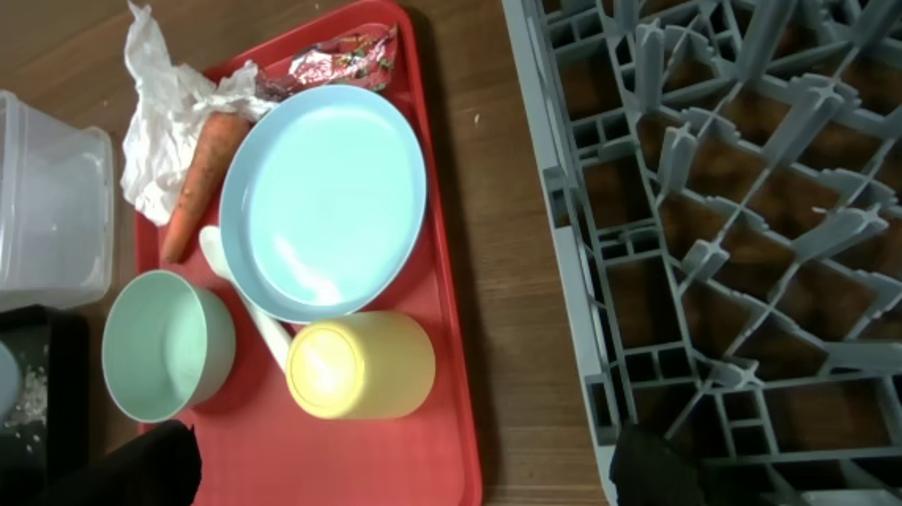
A person stands opposite the camera, facing it. Is 'reach left from the yellow cup' the right advice for getting the white tissue? no
If a scanner swept across the photo starting from its right edge, which would it reach first, the white tissue or the yellow cup? the yellow cup
If you pan a magnifier upward starting at the photo's bottom edge, which of the white tissue or the yellow cup does it pass over first? the yellow cup
Treating the image as a 2D array with row 0 at the bottom, is the white tissue in a lower-numbered row than the yellow cup? no
Assuming the yellow cup and the white tissue were identical in real size, which would cover fewer pixels, the white tissue or the yellow cup? the white tissue
